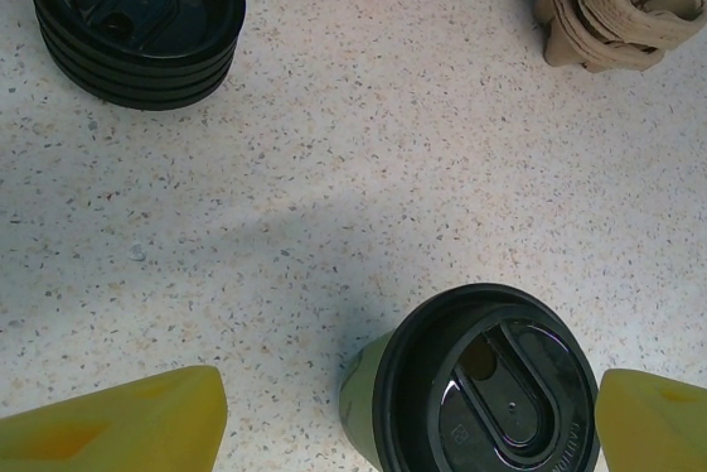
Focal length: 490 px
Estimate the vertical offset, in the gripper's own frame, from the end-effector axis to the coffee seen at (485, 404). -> down: 5.8 cm
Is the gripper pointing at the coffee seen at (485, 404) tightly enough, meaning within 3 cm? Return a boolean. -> false
